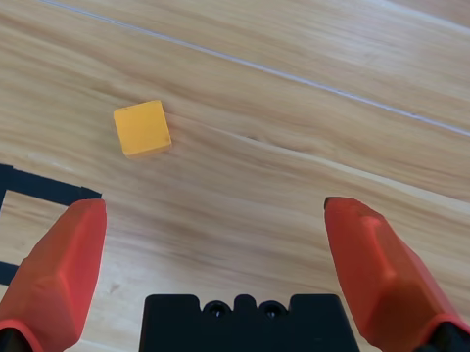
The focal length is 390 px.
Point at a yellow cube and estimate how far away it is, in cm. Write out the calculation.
Position in the image: (140, 123)
Edge pixels: (136, 104), (149, 154)
Span in the image = sqrt((149 - 136)**2 + (154 - 104)**2) = 52 px
Physical span ~ 4.2 cm
Distance from the camera = focal length * physical span / span in the image = 390 * 4.2 / 52 = 31.5 cm
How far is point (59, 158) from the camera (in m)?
0.344
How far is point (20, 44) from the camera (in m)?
0.345
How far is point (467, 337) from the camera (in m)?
0.086
